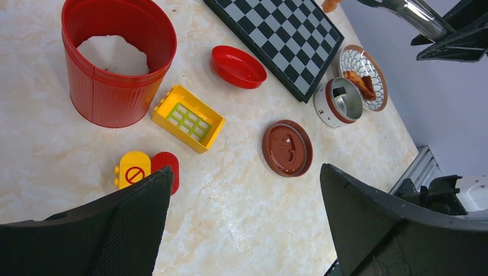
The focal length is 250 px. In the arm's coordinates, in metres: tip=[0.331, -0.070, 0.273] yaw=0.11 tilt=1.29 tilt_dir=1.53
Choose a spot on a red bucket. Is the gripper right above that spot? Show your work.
Red bucket: at (112, 97)
Spot straight below the gripper: (163, 208)
Error right in the image ≈ -0.088 m
Error up in the image ≈ 0.101 m
Image right, in the arm's axes = (cos(yaw), sin(yaw)) = (cos(0.11), sin(0.11)) = (0.994, 0.110)
Image up, in the arm's axes = (-sin(yaw), cos(yaw)) = (-0.110, 0.994)
Move = error right × image right + error up × image up = -0.088 × (0.994, 0.110) + 0.101 × (-0.110, 0.994) = (-0.099, 0.091) m
Target = tip + move = (0.331, -0.070) + (-0.099, 0.091) = (0.232, 0.021) m
Distance to move = √((-0.099)² + 0.091²) = 0.134 m
Lined up (within 0.02 m)? 0.134 ≥ 0.02, so no
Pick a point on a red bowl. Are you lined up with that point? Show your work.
Red bowl: at (236, 66)
Spot straight below the gripper: (163, 208)
Error right in the image ≈ 0.102 m
Error up in the image ≈ 0.278 m
Image right, in the arm's axes = (cos(yaw), sin(yaw)) = (cos(0.11), sin(0.11)) = (0.994, 0.110)
Image up, in the arm's axes = (-sin(yaw), cos(yaw)) = (-0.110, 0.994)
Move = error right × image right + error up × image up = 0.102 × (0.994, 0.110) + 0.278 × (-0.110, 0.994) = (0.071, 0.288) m
Target = tip + move = (0.331, -0.070) + (0.071, 0.288) = (0.402, 0.218) m
Distance to move = √(0.071² + 0.288²) = 0.297 m
Lined up (within 0.02 m)? 0.297 ≥ 0.02, so no
